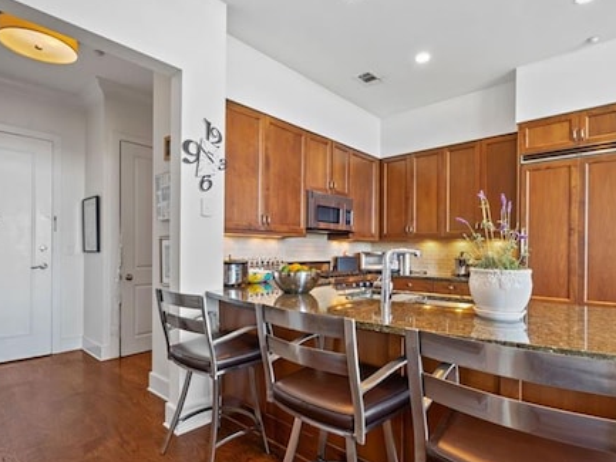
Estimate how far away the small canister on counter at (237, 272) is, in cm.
302.7
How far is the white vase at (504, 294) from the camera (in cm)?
152.7
